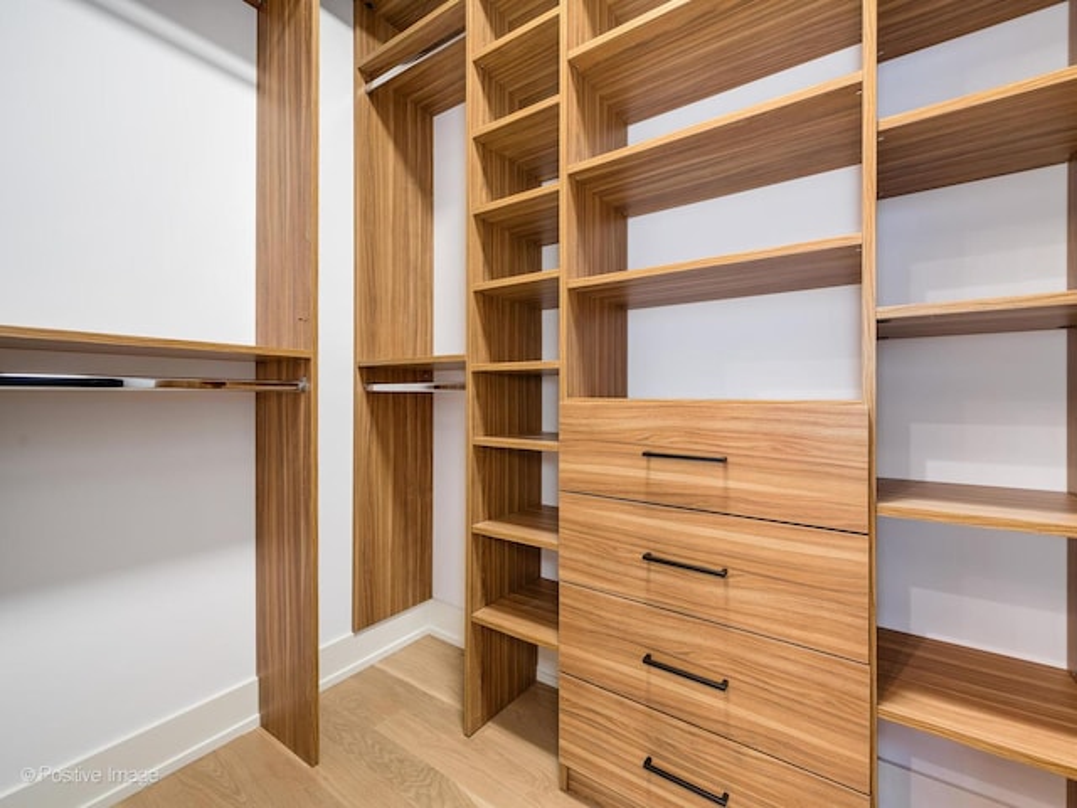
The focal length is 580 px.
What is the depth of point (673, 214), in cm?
147.7
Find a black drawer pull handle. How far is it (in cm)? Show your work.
Pixel: (685, 457)
Edges: (643, 453), (727, 460)
Size in the image = √((727 - 643)² + (460 - 453)²) = 84 px
True size ≈ 16.2 cm
Depth = focal length · true size / size in the image = 580 · 16.2 / 84 = 111.9 cm
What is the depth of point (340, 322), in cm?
171.2
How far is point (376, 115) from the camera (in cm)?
176.0
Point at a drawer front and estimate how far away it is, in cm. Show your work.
Pixel: (724, 458)
Edges: (562, 441), (865, 472)
Size in the image = √((865 - 562)² + (472 - 441)²) = 305 px
True size ≈ 55.3 cm
Depth = focal length · true size / size in the image = 580 · 55.3 / 305 = 105.2 cm
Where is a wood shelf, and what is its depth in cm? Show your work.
Pixel: (734, 152)
Edges: (586, 189), (859, 115)
Size in the image = √((859 - 586)² + (189 - 115)²) = 283 px
True size ≈ 58.2 cm
Depth = focal length · true size / size in the image = 580 · 58.2 / 283 = 119.3 cm
